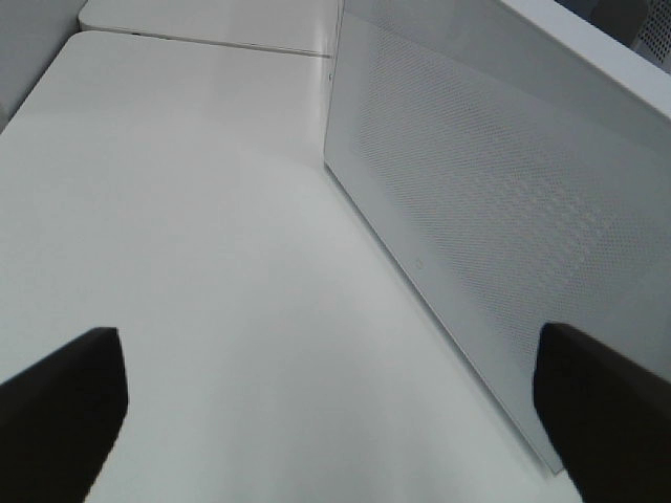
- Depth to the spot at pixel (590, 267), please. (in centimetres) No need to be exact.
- Its depth is about 27 cm.
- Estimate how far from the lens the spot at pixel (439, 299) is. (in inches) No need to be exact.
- Around 16 in.
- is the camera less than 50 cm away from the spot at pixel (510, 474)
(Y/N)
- Y
